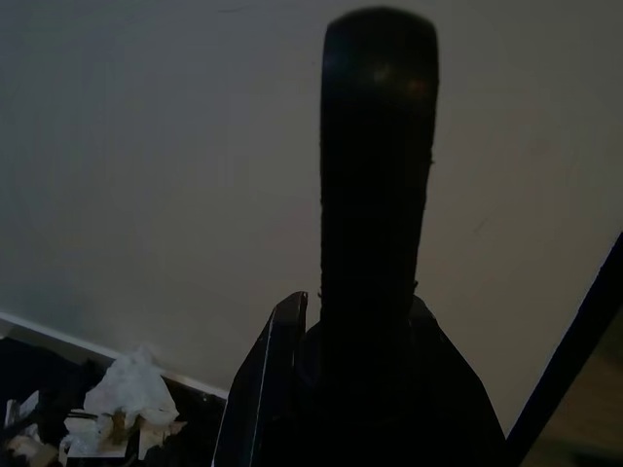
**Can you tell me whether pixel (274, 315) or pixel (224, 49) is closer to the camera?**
Pixel (274, 315).

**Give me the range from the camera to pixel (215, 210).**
Roughly 17.0 inches.

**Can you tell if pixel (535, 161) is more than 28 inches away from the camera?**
No.

